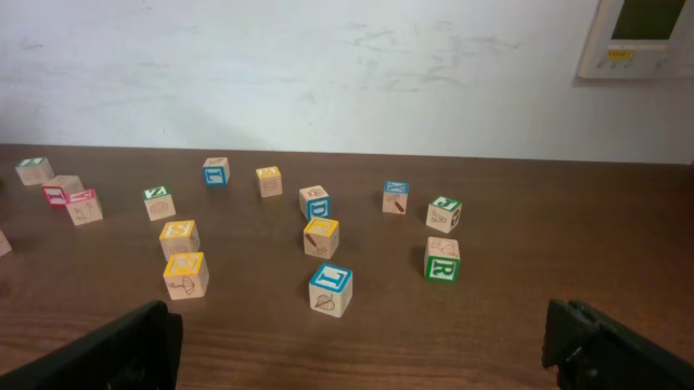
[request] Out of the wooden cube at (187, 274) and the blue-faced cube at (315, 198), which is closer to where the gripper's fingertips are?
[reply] the wooden cube
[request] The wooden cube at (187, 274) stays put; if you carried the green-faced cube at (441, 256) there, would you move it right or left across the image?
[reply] left
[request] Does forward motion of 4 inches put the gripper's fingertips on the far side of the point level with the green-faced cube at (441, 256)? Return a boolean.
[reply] false
